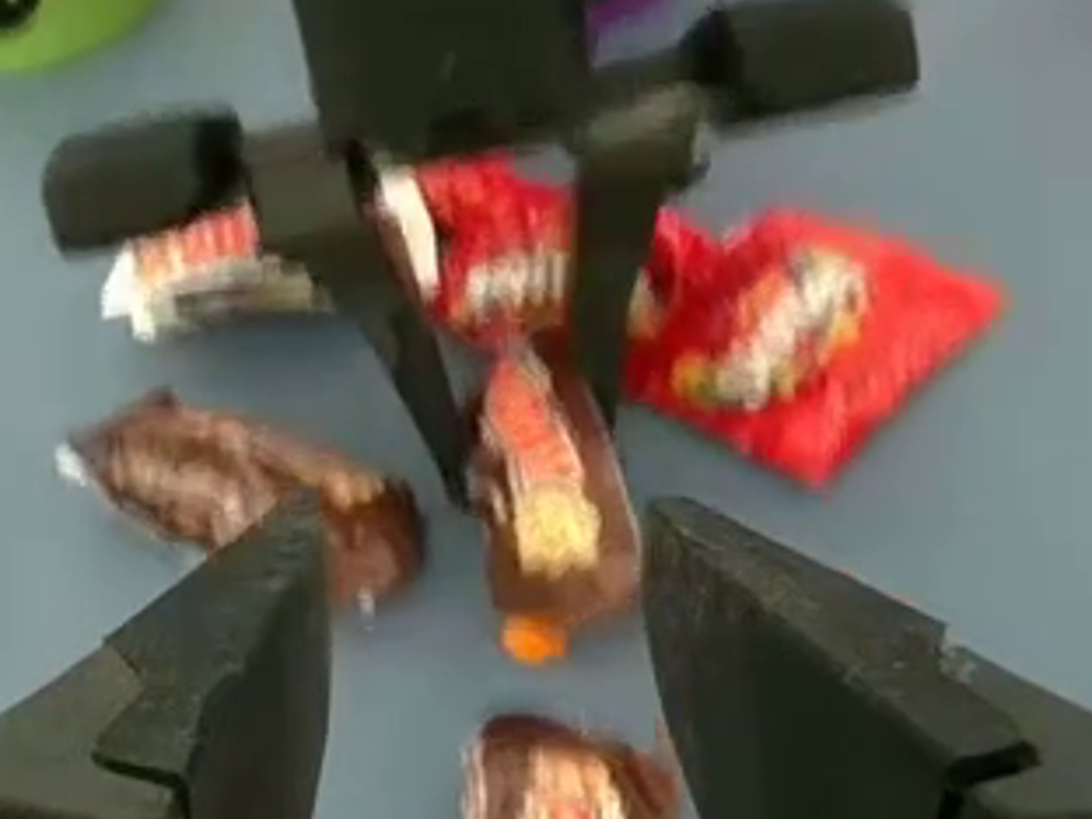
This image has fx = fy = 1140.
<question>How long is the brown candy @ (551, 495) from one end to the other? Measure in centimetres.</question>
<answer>6.6 centimetres</answer>
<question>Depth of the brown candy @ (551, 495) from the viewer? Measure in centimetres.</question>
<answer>23.8 centimetres</answer>
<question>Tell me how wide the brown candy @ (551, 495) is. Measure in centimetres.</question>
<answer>3.2 centimetres</answer>
